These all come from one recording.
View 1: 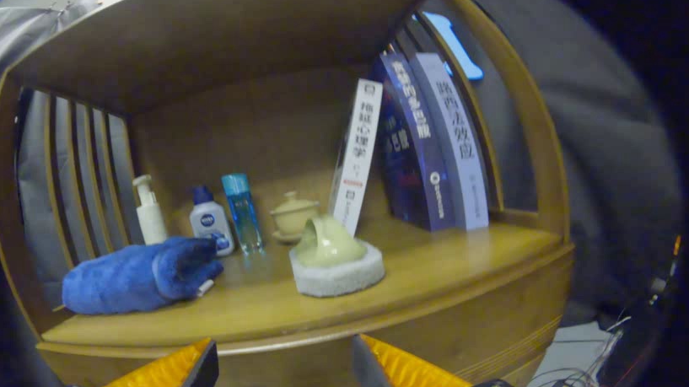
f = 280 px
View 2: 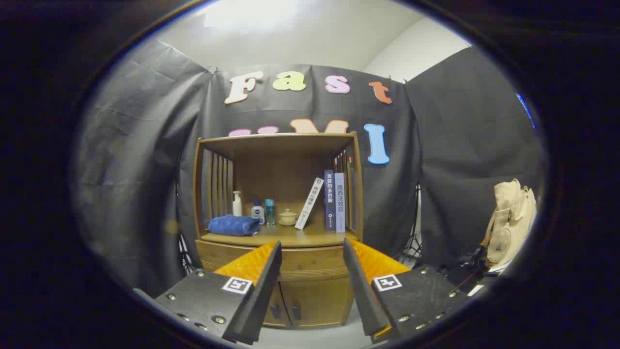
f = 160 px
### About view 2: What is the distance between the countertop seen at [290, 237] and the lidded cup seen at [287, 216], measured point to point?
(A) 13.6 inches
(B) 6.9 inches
(B) 6.9 inches

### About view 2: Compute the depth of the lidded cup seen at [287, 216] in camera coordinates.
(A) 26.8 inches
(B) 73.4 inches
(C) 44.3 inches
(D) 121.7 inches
(A) 26.8 inches

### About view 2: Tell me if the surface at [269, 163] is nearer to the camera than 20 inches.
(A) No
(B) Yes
(A) No

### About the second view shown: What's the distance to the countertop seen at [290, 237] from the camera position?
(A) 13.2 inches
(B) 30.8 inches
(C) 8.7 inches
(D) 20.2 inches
(D) 20.2 inches

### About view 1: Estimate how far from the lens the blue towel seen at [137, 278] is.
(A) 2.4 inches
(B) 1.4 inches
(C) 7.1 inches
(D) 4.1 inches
(C) 7.1 inches

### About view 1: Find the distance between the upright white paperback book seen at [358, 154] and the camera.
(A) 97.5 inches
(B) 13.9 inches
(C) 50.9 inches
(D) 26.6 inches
(B) 13.9 inches

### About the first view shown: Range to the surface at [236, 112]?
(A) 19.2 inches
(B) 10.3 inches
(A) 19.2 inches

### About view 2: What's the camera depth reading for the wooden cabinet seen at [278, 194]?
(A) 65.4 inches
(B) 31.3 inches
(B) 31.3 inches

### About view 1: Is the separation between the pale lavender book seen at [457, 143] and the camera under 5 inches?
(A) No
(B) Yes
(A) No

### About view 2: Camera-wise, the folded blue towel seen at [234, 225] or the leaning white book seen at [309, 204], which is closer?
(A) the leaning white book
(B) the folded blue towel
(B) the folded blue towel

